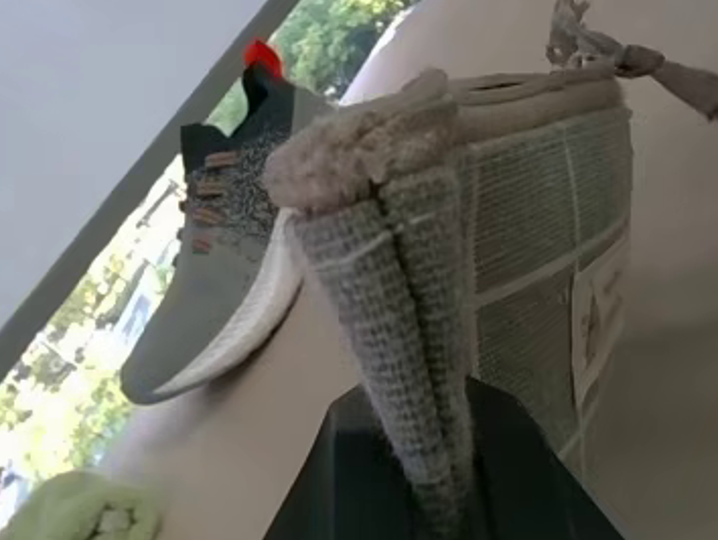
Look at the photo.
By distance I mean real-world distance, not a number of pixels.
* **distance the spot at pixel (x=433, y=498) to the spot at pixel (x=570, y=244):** 3 in
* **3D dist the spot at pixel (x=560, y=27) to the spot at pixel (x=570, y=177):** 2 in
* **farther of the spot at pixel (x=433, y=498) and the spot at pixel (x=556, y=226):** The spot at pixel (x=556, y=226)
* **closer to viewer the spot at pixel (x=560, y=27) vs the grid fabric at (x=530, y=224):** The grid fabric at (x=530, y=224)
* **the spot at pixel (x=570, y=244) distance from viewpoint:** 6 in
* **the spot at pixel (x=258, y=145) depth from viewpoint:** 19 in
